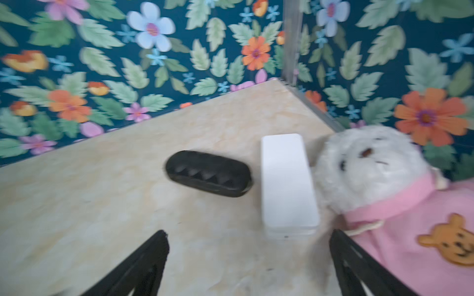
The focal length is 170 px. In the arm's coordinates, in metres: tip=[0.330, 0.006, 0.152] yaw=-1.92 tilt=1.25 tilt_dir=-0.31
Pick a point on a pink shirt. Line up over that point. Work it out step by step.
Pink shirt: at (404, 242)
Going straight down, the gripper lands at: (260, 281)
Gap right in the image ≈ 0.142 m
Gap up in the image ≈ 0.020 m
Image right, in the arm's axes = (cos(yaw), sin(yaw)) = (cos(-1.92), sin(-1.92)) = (-0.342, -0.940)
Image up, in the arm's axes = (-sin(yaw), cos(yaw)) = (0.940, -0.342)
Move = gap right * image right + gap up * image up = 0.142 * (-0.342, -0.940) + 0.020 * (0.940, -0.342) = (-0.030, -0.140) m
New position = tip + move = (0.330, 0.006) + (-0.030, -0.140) = (0.300, -0.134) m
Length of the move = sqrt((-0.030)^2 + (-0.140)^2) = 0.143 m
Already lined up (within 0.02 m)? 0.143 >= 0.02, so no
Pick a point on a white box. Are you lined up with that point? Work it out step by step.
White box: at (287, 182)
Going straight down, the gripper lands at: (260, 281)
Gap right in the image ≈ 0.045 m
Gap up in the image ≈ 0.094 m
Image right, in the arm's axes = (cos(yaw), sin(yaw)) = (cos(-1.92), sin(-1.92)) = (-0.342, -0.940)
Image up, in the arm's axes = (-sin(yaw), cos(yaw)) = (0.940, -0.342)
Move = gap right * image right + gap up * image up = 0.045 * (-0.342, -0.940) + 0.094 * (0.940, -0.342) = (0.073, -0.074) m
New position = tip + move = (0.330, 0.006) + (0.073, -0.074) = (0.403, -0.068) m
Length of the move = sqrt(0.073^2 + (-0.074)^2) = 0.104 m
Lined up (within 0.02 m)? 0.104 >= 0.02, so no
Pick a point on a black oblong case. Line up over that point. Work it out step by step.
Black oblong case: at (207, 173)
Going straight down, the gripper lands at: (260, 281)
Gap right in the image ≈ -0.076 m
Gap up in the image ≈ 0.127 m
Image right, in the arm's axes = (cos(yaw), sin(yaw)) = (cos(-1.92), sin(-1.92)) = (-0.342, -0.940)
Image up, in the arm's axes = (-sin(yaw), cos(yaw)) = (0.940, -0.342)
Move = gap right * image right + gap up * image up = -0.076 * (-0.342, -0.940) + 0.127 * (0.940, -0.342) = (0.145, 0.028) m
New position = tip + move = (0.330, 0.006) + (0.145, 0.028) = (0.475, 0.034) m
Length of the move = sqrt(0.145^2 + 0.028^2) = 0.148 m
Already lined up (within 0.02 m)? 0.148 >= 0.02, so no
